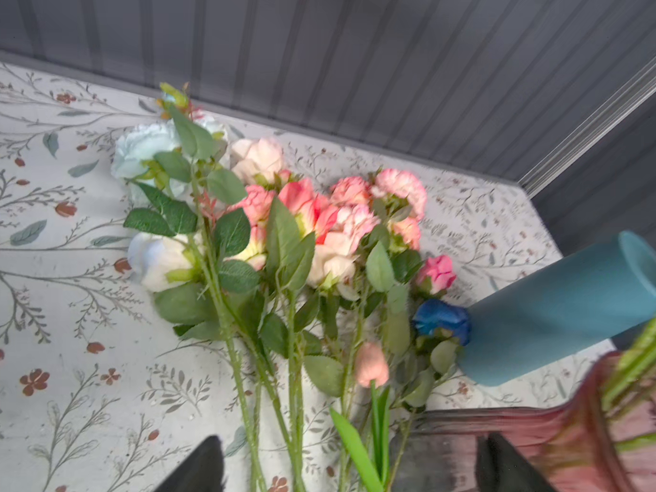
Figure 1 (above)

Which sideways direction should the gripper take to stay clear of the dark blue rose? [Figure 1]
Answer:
left
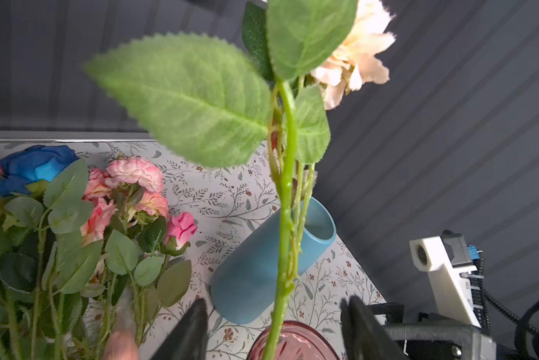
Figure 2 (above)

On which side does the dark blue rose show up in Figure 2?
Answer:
left
